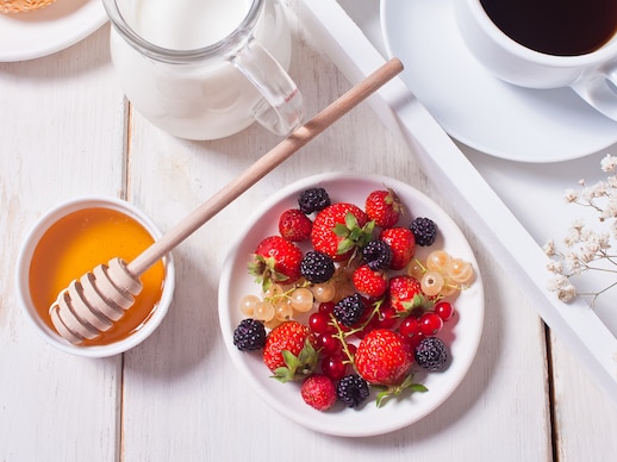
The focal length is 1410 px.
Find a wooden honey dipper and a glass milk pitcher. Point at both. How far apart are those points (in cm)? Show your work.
Wooden honey dipper: at (125, 278), depth: about 64.9 cm
Glass milk pitcher: at (193, 18), depth: about 61.5 cm
Difference across the image: about 12.3 cm
Depth difference = 64.9 - 61.5 = 3.4 cm
Distance = sqrt(difference across the image^2 + depth difference^2) = sqrt(12.3^2 + 3.4^2) = 12.8 cm
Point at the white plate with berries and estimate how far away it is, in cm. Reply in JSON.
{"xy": [351, 304], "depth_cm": 66.2}
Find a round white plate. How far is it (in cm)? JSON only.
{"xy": [466, 77], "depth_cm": 66.1}
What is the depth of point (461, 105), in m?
0.66
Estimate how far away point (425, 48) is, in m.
0.66
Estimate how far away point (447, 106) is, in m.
0.66
